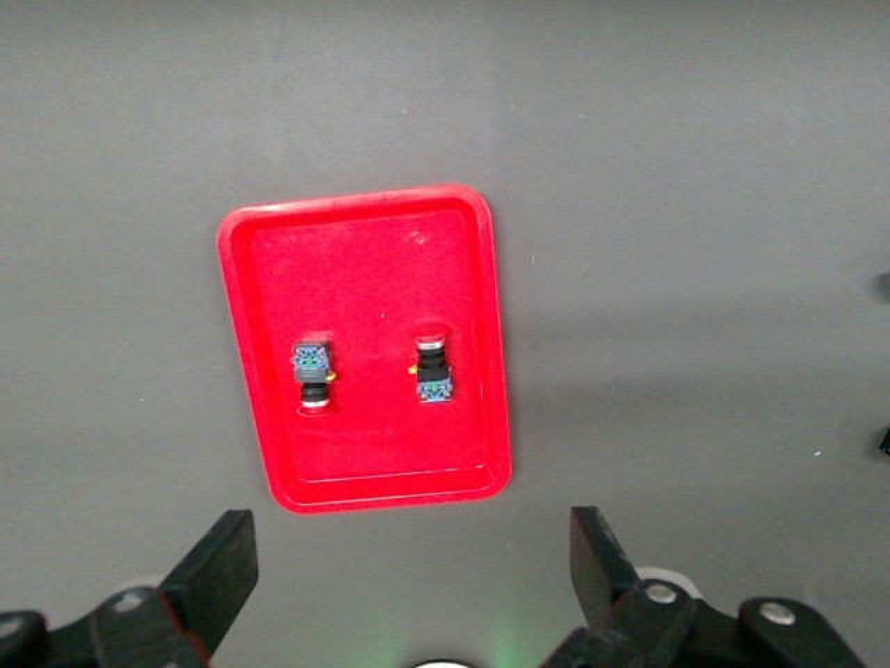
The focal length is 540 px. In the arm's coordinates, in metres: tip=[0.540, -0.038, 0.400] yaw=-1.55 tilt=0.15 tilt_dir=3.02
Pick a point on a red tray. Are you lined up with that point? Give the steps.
Red tray: at (359, 272)
Where the gripper would land: (447, 308)
Error right in the image ≈ -0.088 m
Error up in the image ≈ 0.040 m
Image right, in the arm's axes = (cos(yaw), sin(yaw)) = (cos(-1.55), sin(-1.55)) = (0.021, -1.000)
Image up, in the arm's axes = (-sin(yaw), cos(yaw)) = (1.000, 0.021)
Move = error right × image right + error up × image up = -0.088 × (0.021, -1.000) + 0.040 × (1.000, 0.021) = (0.038, 0.089) m
Goal = tip + move = (0.540, -0.038) + (0.038, 0.089) = (0.578, 0.051) m
Distance to move = √(0.038² + 0.089²) = 0.097 m
Lined up (within 0.02 m)? 0.097 ≥ 0.02, so no
